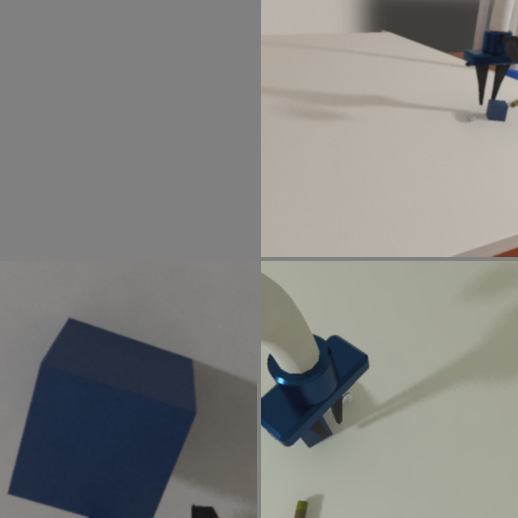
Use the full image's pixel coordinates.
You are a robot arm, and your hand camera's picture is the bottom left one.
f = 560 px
> Which is nearest the camera out of the spot at (85,335) and the cube @ (104,426)?
The cube @ (104,426) is closer.
> Which is nearest the camera out of the spot at (235,470) and the spot at (129,359)?
The spot at (129,359) is closer.
> From the camera, how far is the spot at (40,265) (millimeters)?
About 168mm.
> What's the as-the-crow-flies distance from the cube @ (104,426) to the spot at (85,335) (millimeters)?
34mm
> How far apart are the spot at (40,265) and the spot at (129,359) in real space, point to point (millimeters)?
Looks like 39mm.
